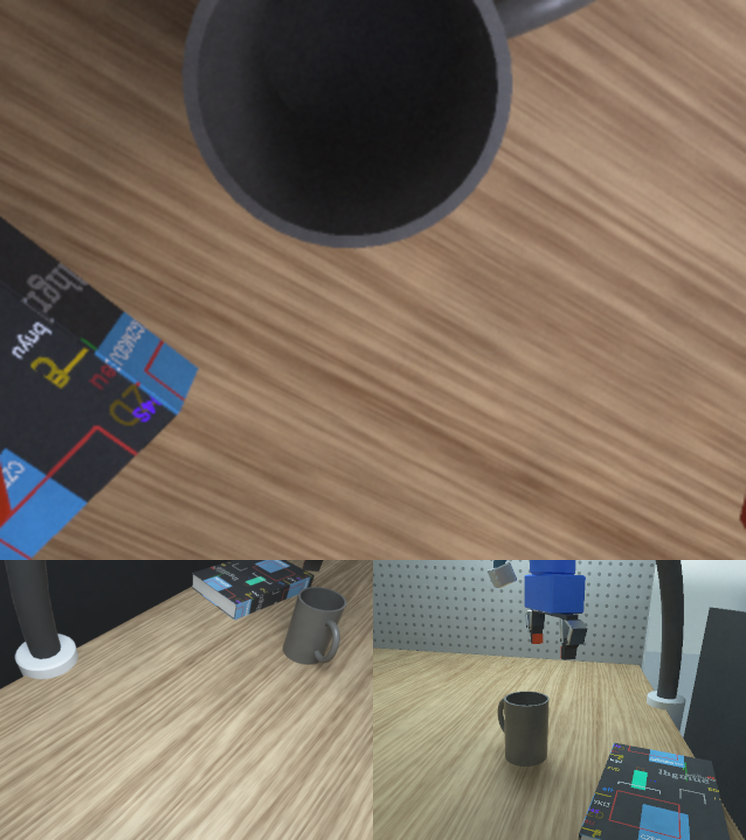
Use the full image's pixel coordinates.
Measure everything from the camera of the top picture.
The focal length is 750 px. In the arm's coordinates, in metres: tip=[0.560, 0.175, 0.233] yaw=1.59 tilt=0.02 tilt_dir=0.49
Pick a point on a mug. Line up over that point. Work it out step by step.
Mug: pixel (367, 71)
Where the gripper would land: (376, 162)
Gap right in the picture ≈ -0.003 m
Gap up in the picture ≈ 0.031 m
Picture right, in the arm's axes = (cos(yaw), sin(yaw)) = (cos(1.59), sin(1.59)) = (-0.019, 1.000)
Picture up, in the arm's axes = (-sin(yaw), cos(yaw)) = (-1.000, -0.019)
Move = gap right · picture right + gap up · picture up = -0.003 · (-0.019, 1.000) + 0.031 · (-1.000, -0.019) = (-0.031, -0.004) m
Target = tip + move = (0.560, 0.175) + (-0.031, -0.004) = (0.529, 0.171) m
Length of the move = √((-0.031)² + (-0.004)²) = 0.031 m
Lined up before the move (within 0.02 m)? 0.031 ≥ 0.02, so no
